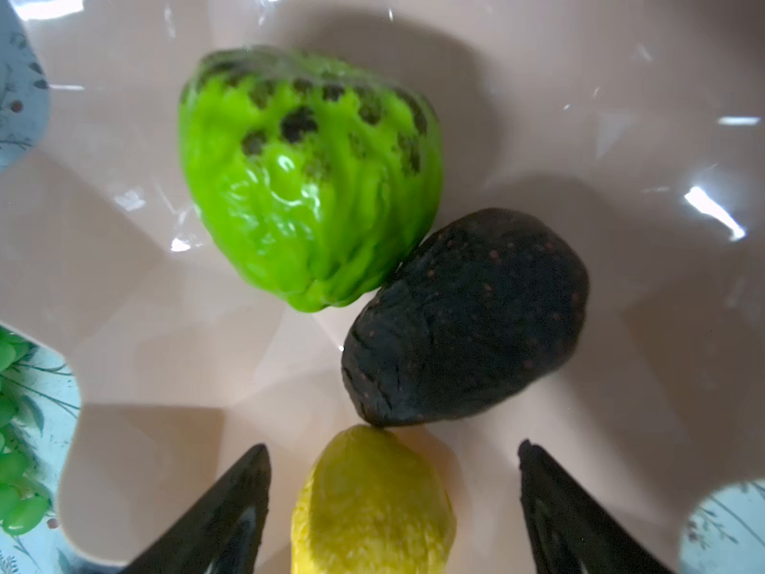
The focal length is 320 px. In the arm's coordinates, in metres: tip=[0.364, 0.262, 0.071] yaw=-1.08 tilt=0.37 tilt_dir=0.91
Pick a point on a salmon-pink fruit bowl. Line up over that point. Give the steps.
Salmon-pink fruit bowl: at (154, 307)
Where the gripper would land: (405, 446)
Offset right in the picture ~ -0.102 m
Offset up in the picture ~ 0.035 m
Picture right, in the arm's axes = (cos(yaw), sin(yaw)) = (cos(-1.08), sin(-1.08)) = (0.471, -0.882)
Picture up, in the arm's axes = (-sin(yaw), cos(yaw)) = (0.882, 0.471)
Move = offset right * picture right + offset up * picture up = -0.102 * (0.471, -0.882) + 0.035 * (0.882, 0.471) = (-0.017, 0.106) m
New position = tip + move = (0.364, 0.262) + (-0.017, 0.106) = (0.347, 0.368) m
Distance to move = sqrt((-0.017)**2 + 0.106**2) = 0.107 m
Lined up to begin with (within 0.02 m)? 0.107 >= 0.02, so no
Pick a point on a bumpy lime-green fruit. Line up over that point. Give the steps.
Bumpy lime-green fruit: at (308, 183)
Where the gripper would land: (405, 446)
Offset right in the picture ~ -0.015 m
Offset up in the picture ~ 0.072 m
Picture right, in the arm's axes = (cos(yaw), sin(yaw)) = (cos(-1.08), sin(-1.08)) = (0.471, -0.882)
Picture up, in the arm's axes = (-sin(yaw), cos(yaw)) = (0.882, 0.471)
Move = offset right * picture right + offset up * picture up = -0.015 * (0.471, -0.882) + 0.072 * (0.882, 0.471) = (0.056, 0.047) m
New position = tip + move = (0.364, 0.262) + (0.056, 0.047) = (0.420, 0.309) m
Distance to move = sqrt(0.056**2 + 0.047**2) = 0.073 m
Lined up to begin with (within 0.02 m)? 0.073 >= 0.02, so no
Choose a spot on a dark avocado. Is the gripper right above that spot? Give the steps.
Dark avocado: at (462, 342)
Where the gripper would land: (405, 446)
Offset right in the picture ~ 0.017 m
Offset up in the picture ~ 0.038 m
Picture right, in the arm's axes = (cos(yaw), sin(yaw)) = (cos(-1.08), sin(-1.08)) = (0.471, -0.882)
Picture up, in the arm's axes = (-sin(yaw), cos(yaw)) = (0.882, 0.471)
Move = offset right * picture right + offset up * picture up = 0.017 * (0.471, -0.882) + 0.038 * (0.882, 0.471) = (0.042, 0.003) m
New position = tip + move = (0.364, 0.262) + (0.042, 0.003) = (0.406, 0.265) m
Distance to move = sqrt(0.042**2 + 0.003**2) = 0.042 m
Lined up (within 0.02 m)? 0.042 >= 0.02, so no
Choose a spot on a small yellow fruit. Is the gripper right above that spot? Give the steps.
Small yellow fruit: at (372, 501)
Where the gripper would land: (405, 446)
Offset right in the picture ~ -0.007 m
Offset up in the picture ~ -0.009 m
Picture right, in the arm's axes = (cos(yaw), sin(yaw)) = (cos(-1.08), sin(-1.08)) = (0.471, -0.882)
Picture up, in the arm's axes = (-sin(yaw), cos(yaw)) = (0.882, 0.471)
Move = offset right * picture right + offset up * picture up = -0.007 * (0.471, -0.882) + (-0.009) * (0.882, 0.471) = (-0.011, 0.002) m
New position = tip + move = (0.364, 0.262) + (-0.011, 0.002) = (0.353, 0.264) m
Distance to move = sqrt((-0.011)**2 + 0.002**2) = 0.011 m
Lined up (within 0.02 m)? 0.011 < 0.02, so yes
